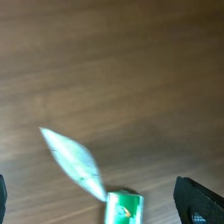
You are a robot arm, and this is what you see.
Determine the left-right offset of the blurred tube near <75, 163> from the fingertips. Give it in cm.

Left by 4 centimetres.

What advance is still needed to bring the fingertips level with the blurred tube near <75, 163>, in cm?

About 22 centimetres.

